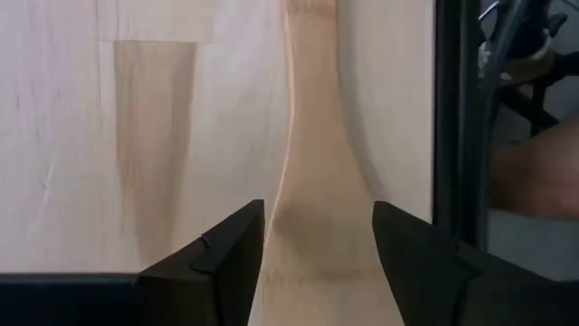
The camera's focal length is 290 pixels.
Operator: In the wrist cam, what up/down offset separates the end effector's pointing axis from the wooden spatula in millimeters? Count down as positive.
Robot: 42
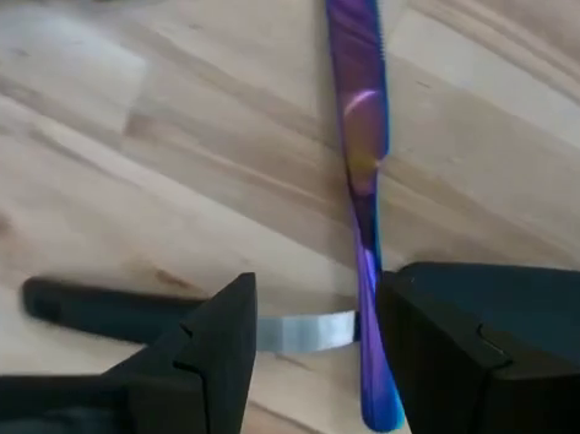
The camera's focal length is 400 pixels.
Operator: In the wrist cam, what up/down offset separates the end effector's pointing axis from the iridescent utensil at <381, 403> in millimeters? Count down as positive.
Robot: 89
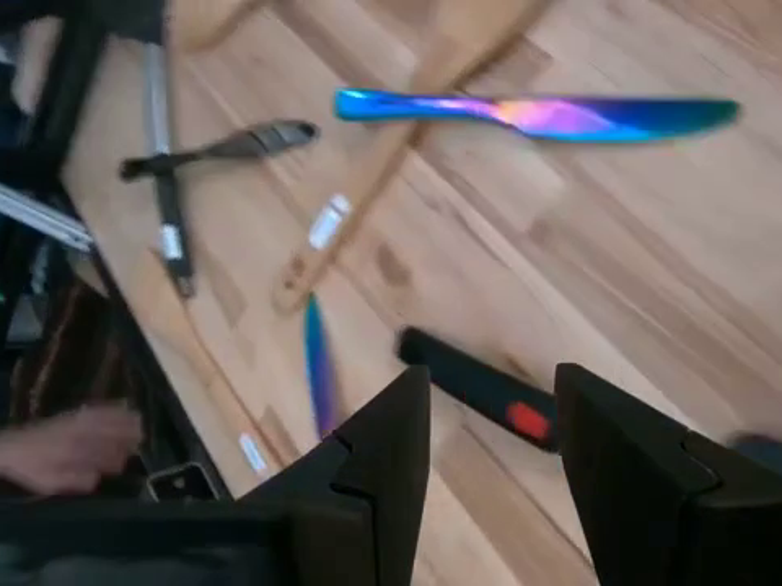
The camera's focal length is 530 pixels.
Operator: In the wrist cam, what up/down offset separates the end effector's pointing axis from the iridescent utensil at <567, 119> in millimeters? Use signs: + is down.
Robot: -45
